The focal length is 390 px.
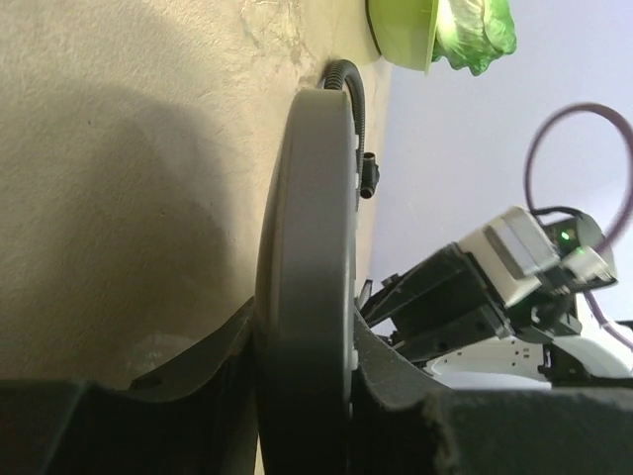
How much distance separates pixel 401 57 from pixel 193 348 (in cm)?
58.4

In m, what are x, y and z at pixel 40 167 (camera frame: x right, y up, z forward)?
(-0.059, 0.015, 0.079)

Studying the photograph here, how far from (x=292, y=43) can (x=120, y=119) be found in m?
0.148

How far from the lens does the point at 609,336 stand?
0.449m

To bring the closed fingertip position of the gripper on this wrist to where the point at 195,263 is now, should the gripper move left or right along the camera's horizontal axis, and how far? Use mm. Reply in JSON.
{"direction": "left", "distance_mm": 40}

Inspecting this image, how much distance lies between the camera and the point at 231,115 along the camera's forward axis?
0.158 m

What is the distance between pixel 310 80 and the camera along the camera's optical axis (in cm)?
26.3

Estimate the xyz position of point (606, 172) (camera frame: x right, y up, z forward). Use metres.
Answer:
(0.647, 0.155, 0.867)

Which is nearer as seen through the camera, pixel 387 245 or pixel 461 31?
pixel 461 31

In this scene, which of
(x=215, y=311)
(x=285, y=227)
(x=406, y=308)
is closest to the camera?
(x=285, y=227)

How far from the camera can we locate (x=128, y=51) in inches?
3.86

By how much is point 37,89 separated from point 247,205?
0.112 metres

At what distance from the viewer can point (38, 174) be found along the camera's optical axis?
79 mm

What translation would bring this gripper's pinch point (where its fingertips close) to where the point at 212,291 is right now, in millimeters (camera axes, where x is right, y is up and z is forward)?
(-38, 3, 12)

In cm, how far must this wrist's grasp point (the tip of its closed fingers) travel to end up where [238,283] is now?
5.2

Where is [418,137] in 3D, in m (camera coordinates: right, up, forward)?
(0.236, 0.255, 0.945)

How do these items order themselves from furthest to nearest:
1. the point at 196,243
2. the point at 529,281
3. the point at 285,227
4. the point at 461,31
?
the point at 461,31, the point at 529,281, the point at 196,243, the point at 285,227

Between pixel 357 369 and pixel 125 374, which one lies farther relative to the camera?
pixel 125 374

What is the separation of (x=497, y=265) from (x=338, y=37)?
228 mm

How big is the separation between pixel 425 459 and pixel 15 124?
0.292 feet

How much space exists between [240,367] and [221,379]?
0.044 ft

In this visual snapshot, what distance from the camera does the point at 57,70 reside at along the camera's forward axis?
80 mm

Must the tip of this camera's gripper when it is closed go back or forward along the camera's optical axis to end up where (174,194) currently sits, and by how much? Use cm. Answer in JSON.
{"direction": "back", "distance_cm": 2.2}

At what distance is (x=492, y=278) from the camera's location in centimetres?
27.7

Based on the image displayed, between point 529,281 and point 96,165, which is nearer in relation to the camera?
point 96,165

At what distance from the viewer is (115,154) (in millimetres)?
99

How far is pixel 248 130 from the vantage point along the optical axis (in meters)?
0.176
